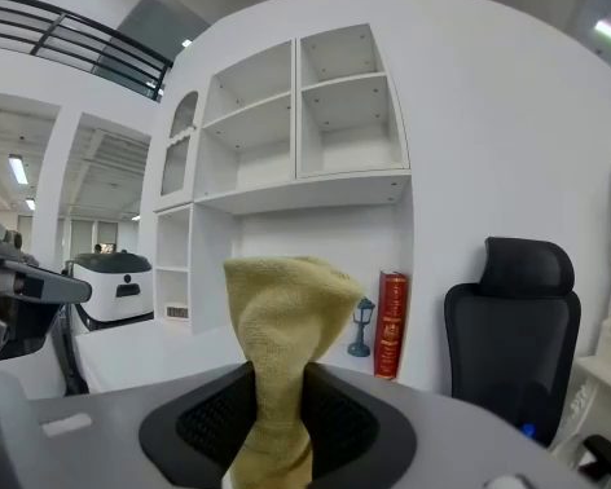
Nearer to camera: pixel (184, 368), or the yellow cloth seen at (284, 317)? Use a full sentence. (Use can't see it if it's out of view.)
Answer: For pixel (184, 368) versus the yellow cloth seen at (284, 317), closer to the camera is the yellow cloth seen at (284, 317).
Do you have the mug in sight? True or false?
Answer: false
